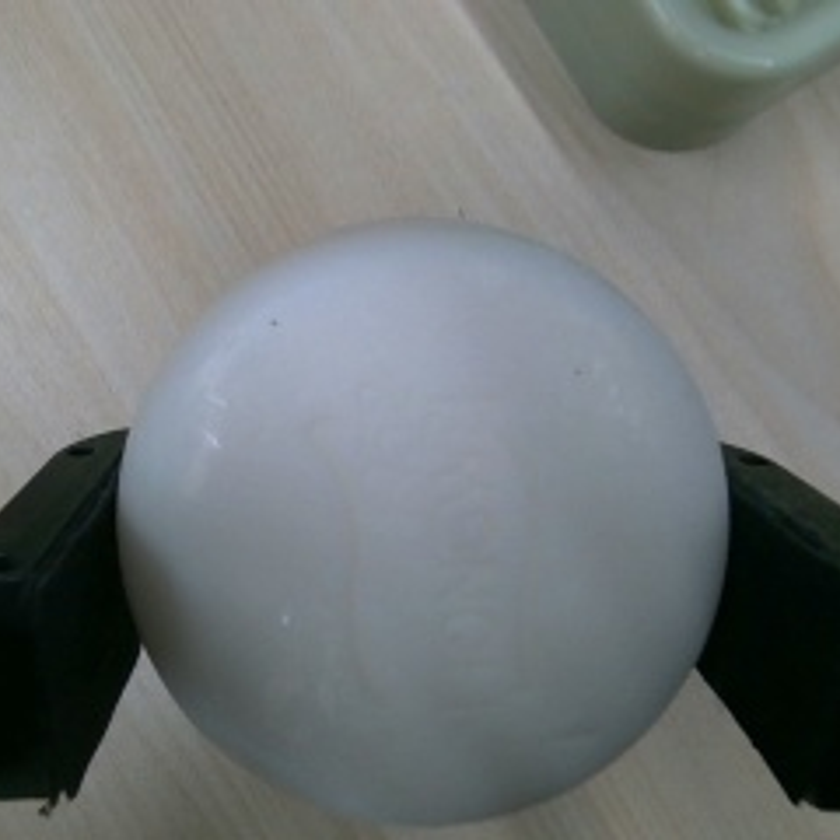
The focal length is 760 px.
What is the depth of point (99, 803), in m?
0.165
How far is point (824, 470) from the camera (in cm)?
16.0
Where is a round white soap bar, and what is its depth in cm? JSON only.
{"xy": [425, 498], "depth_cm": 7.0}
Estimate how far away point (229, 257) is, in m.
0.163
